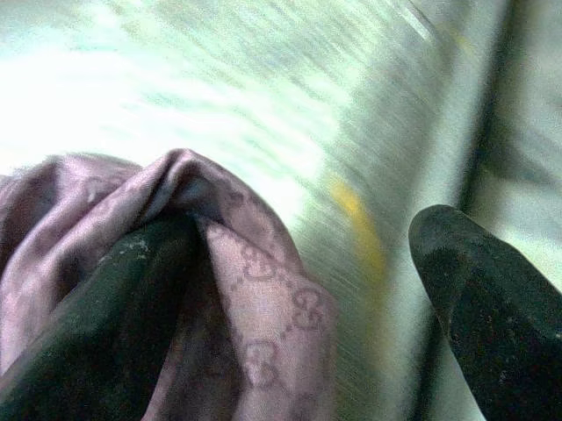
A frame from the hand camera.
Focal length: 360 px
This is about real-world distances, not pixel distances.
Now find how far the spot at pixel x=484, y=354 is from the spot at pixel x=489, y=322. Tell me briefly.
Roughly 0.7 centimetres in a straight line.
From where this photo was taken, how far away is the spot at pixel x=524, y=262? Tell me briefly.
Maybe 6.6 centimetres.
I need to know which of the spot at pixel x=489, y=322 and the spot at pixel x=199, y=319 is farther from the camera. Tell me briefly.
The spot at pixel x=199, y=319 is farther.
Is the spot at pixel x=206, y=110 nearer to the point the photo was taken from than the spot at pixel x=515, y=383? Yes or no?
no
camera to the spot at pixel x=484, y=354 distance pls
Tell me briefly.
Its depth is about 6.8 centimetres.
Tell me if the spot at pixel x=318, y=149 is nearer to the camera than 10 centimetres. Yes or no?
no
